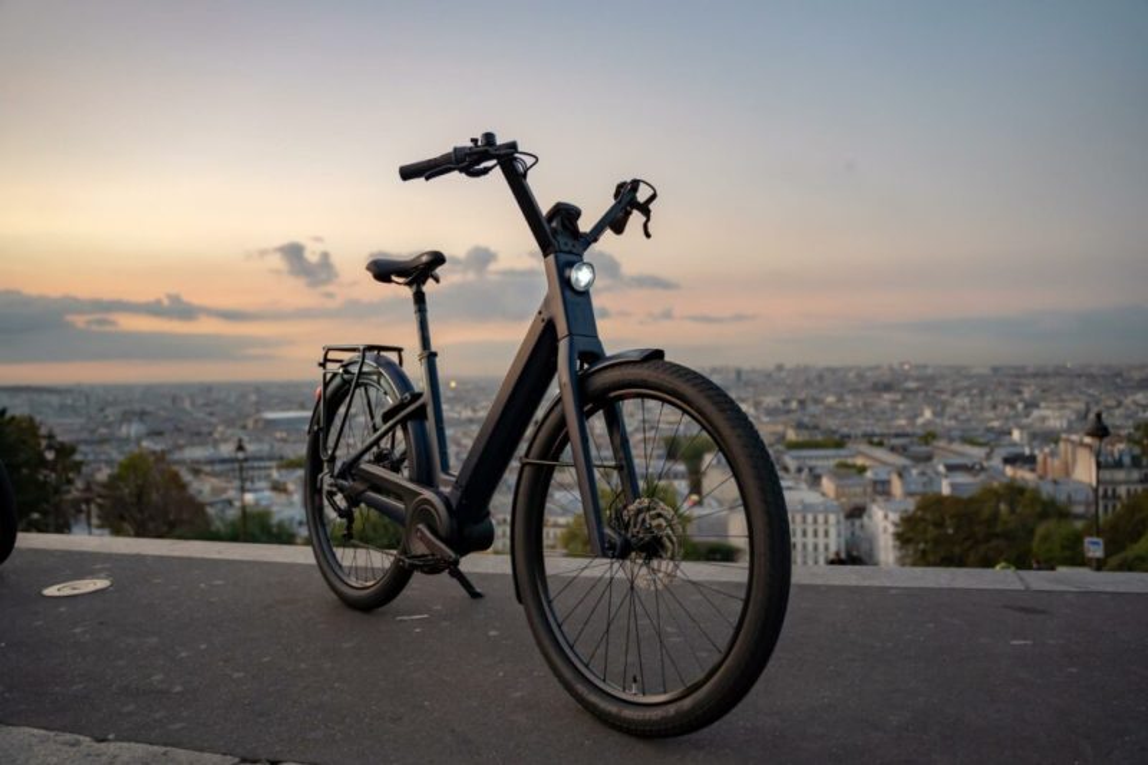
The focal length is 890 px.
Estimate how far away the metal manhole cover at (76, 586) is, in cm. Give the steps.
Opposite edges: (41, 593), (111, 583)
Actual size ≈ 30.4 cm
Size in the image = √((111 − 41)² + (593 − 583)²) = 71 px
Depth = focal length × actual size / size in the image = 890 × 30.4 / 71 = 381.1 cm
